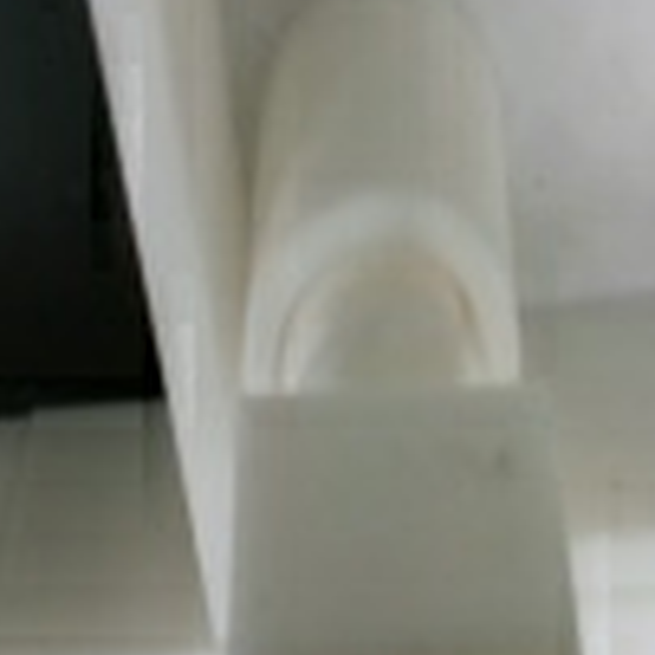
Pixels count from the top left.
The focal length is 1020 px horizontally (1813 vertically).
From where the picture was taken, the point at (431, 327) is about 11.4 centimeters away.
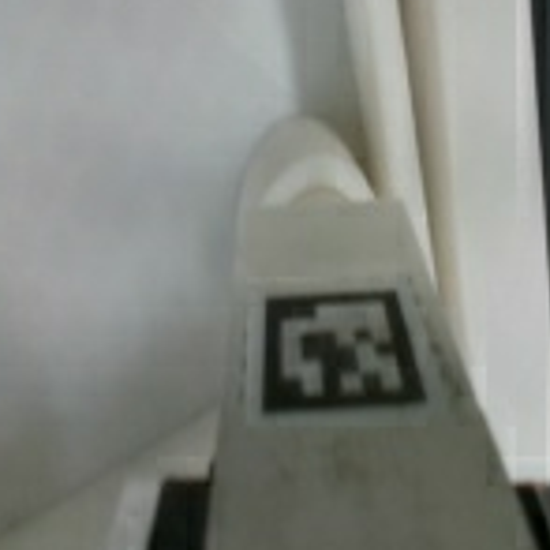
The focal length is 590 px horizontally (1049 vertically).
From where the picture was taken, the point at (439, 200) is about 13.2 centimeters away.
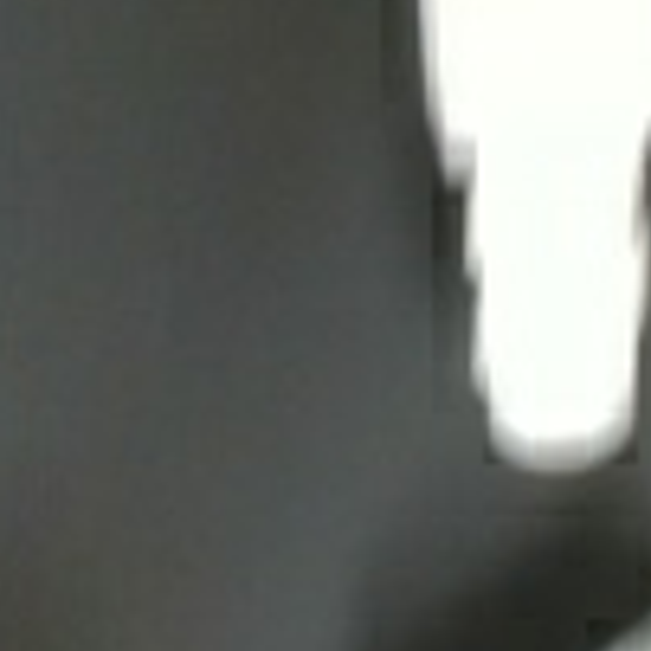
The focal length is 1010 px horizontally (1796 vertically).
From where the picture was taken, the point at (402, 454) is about 16.1 centimeters away.
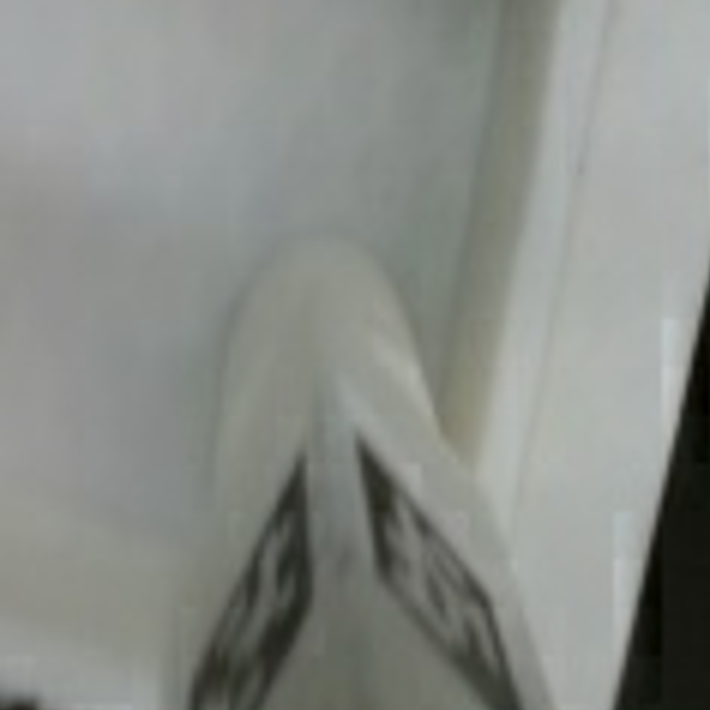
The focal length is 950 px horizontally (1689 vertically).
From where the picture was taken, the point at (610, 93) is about 12.7 centimeters away.
